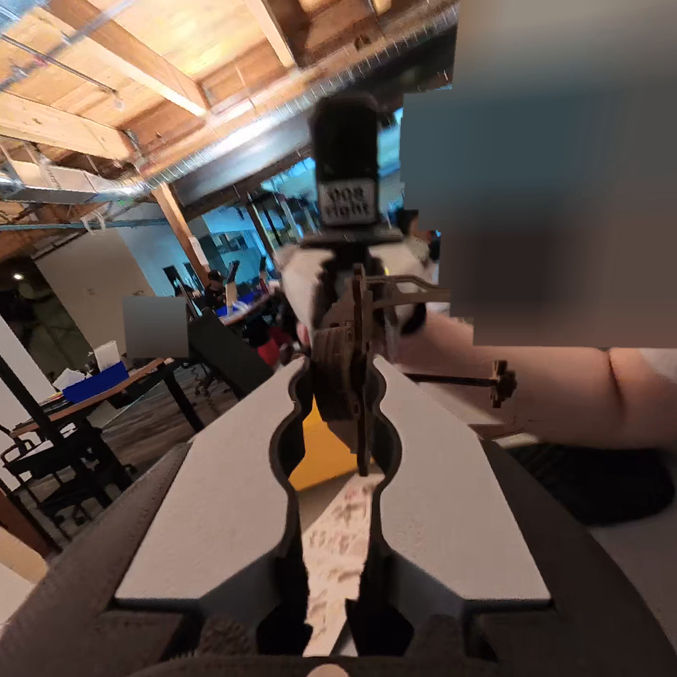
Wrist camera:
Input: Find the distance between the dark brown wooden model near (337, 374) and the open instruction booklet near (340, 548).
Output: 393 mm
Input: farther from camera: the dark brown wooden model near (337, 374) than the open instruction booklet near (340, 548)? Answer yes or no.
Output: no
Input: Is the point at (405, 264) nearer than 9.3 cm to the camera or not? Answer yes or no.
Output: no
